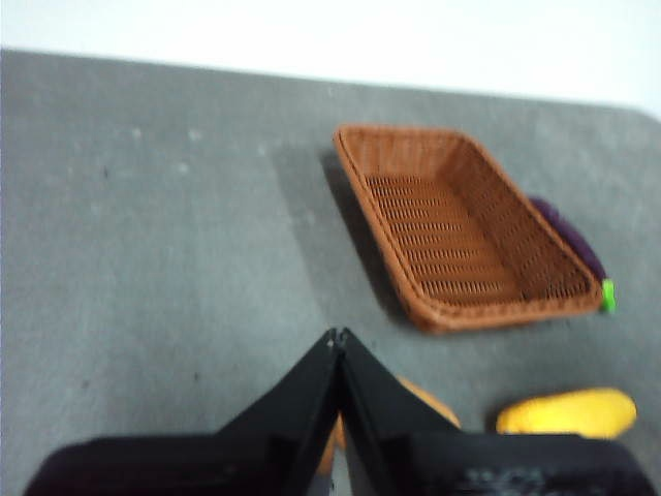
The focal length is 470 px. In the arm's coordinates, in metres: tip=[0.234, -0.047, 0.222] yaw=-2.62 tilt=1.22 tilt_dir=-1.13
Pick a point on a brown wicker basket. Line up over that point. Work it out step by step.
Brown wicker basket: at (476, 258)
Spot straight below the gripper: below the image
Offset right in the image ≈ 0.201 m
Offset up in the image ≈ 0.299 m
Image right, in the arm's axes = (cos(yaw), sin(yaw)) = (cos(-2.62), sin(-2.62)) = (-0.867, -0.498)
Image up, in the arm's axes = (-sin(yaw), cos(yaw)) = (0.498, -0.867)
Move = offset right × image right + offset up × image up = 0.201 × (-0.867, -0.498) + 0.299 × (0.498, -0.867) = (-0.025, -0.359) m
Goal = tip + move = (0.234, -0.047) + (-0.025, -0.359) = (0.209, -0.406) m
Length of the move = √((-0.025)² + (-0.359)²) = 0.360 m
Lined up before moving (within 0.02 m)? 0.360 ≥ 0.02, so no
